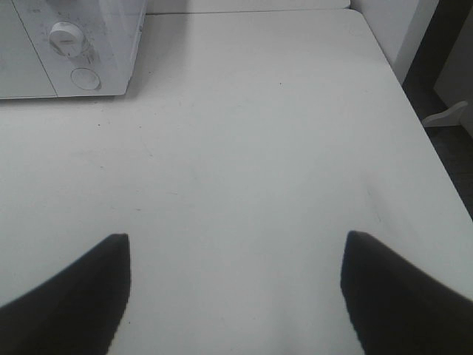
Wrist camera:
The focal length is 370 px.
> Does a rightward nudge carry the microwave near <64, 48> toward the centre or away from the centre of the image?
Toward the centre.
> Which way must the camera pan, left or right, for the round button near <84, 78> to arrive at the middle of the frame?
Left.
